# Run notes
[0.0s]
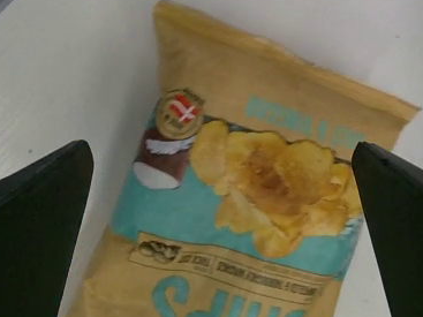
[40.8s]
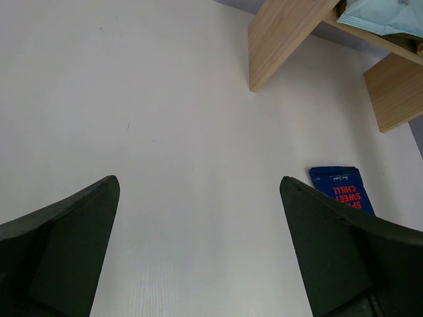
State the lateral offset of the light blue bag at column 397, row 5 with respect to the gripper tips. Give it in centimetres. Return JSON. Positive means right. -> {"right_cm": 28.0}
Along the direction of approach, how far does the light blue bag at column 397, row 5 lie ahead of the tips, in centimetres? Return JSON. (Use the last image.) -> {"result_cm": 34.0}
